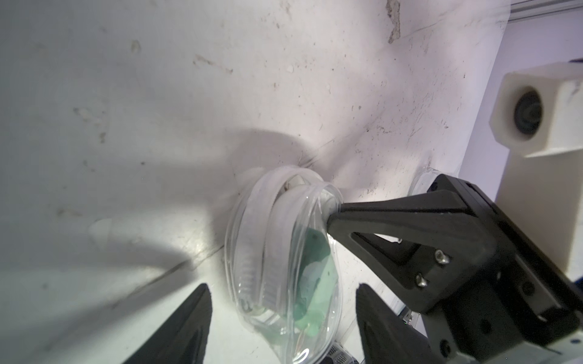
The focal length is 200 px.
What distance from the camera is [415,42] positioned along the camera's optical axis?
203 mm

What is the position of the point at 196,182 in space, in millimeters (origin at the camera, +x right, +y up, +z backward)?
(-40, -1, -90)

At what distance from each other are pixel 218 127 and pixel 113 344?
9.5 centimetres

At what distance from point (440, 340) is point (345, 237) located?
7.2 cm

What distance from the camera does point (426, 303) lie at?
12.6 centimetres

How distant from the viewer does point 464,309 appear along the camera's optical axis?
0.381 ft

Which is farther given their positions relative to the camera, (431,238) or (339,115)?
(339,115)

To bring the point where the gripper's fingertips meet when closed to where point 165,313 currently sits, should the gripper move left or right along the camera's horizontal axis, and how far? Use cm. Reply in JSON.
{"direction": "left", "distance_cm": 5.7}

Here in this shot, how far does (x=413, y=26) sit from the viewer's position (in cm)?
19.1

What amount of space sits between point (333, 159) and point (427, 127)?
8.85 inches

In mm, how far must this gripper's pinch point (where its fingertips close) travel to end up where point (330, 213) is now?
57

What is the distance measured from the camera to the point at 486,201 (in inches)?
5.36

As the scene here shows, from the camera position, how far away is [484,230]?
0.11 metres

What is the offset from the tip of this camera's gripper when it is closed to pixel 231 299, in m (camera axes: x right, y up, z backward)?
(-0.033, -0.016, -0.027)

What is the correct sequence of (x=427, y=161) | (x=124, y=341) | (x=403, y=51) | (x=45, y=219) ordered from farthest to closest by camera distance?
1. (x=427, y=161)
2. (x=403, y=51)
3. (x=124, y=341)
4. (x=45, y=219)

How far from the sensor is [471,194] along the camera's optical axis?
139 mm

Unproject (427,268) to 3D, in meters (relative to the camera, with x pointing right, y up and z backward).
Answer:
(0.083, -0.049, -0.120)

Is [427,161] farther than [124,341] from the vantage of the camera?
Yes

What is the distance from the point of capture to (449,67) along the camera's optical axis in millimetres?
295

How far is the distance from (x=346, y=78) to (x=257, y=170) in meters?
0.09

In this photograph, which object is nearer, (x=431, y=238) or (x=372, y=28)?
(x=431, y=238)

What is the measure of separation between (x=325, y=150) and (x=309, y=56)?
0.183 feet

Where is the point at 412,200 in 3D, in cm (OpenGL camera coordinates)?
(8.1, -1.3, -13.2)

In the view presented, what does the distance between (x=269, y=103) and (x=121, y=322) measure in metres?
0.11

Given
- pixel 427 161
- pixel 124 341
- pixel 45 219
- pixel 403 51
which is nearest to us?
pixel 45 219

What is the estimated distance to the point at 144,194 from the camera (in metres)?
0.08

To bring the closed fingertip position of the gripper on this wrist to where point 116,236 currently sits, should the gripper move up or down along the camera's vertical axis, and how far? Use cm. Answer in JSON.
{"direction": "up", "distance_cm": 3.1}
